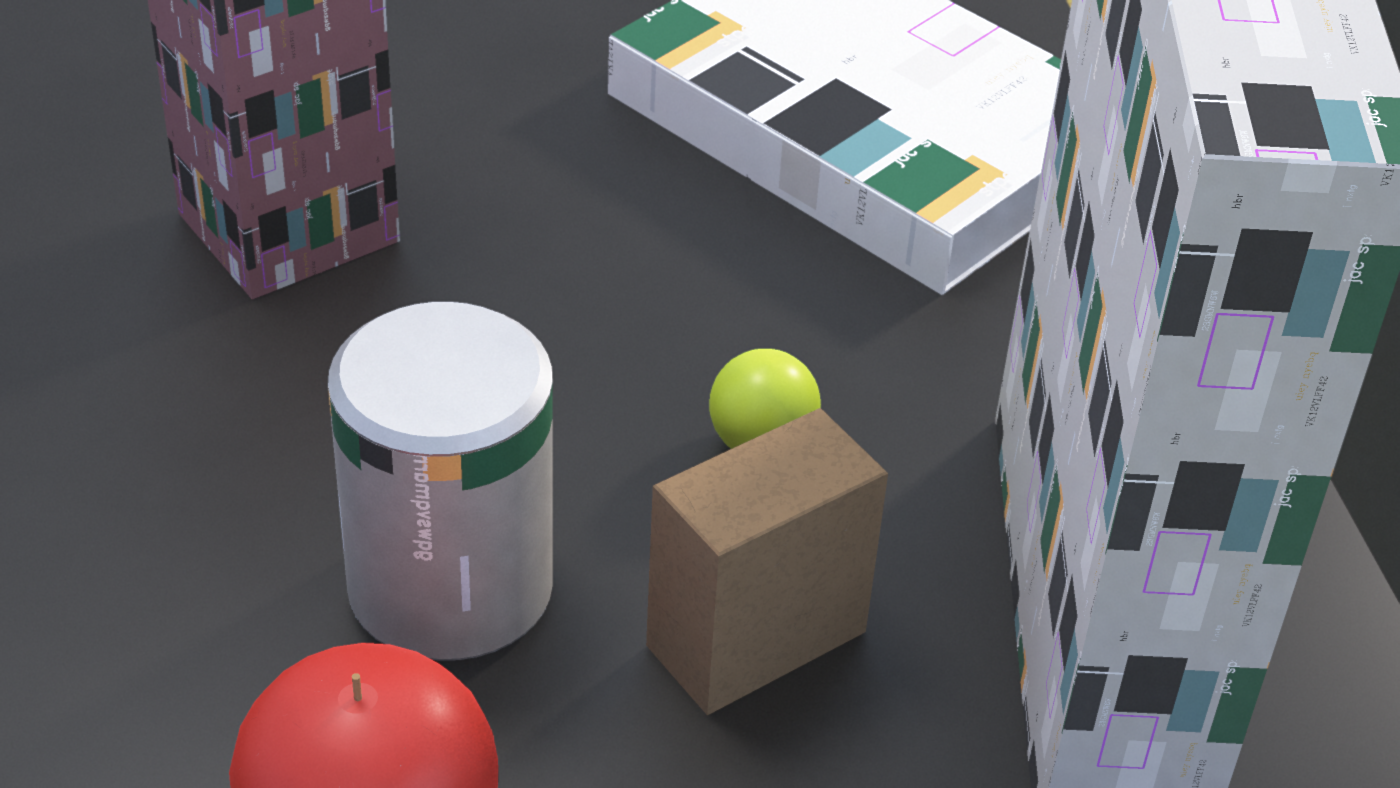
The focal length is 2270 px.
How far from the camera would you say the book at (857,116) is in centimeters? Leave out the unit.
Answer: 99
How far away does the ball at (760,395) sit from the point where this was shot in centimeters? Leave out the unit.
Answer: 85
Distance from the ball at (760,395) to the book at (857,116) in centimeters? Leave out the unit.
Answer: 19
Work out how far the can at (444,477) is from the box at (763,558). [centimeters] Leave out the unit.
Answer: 11
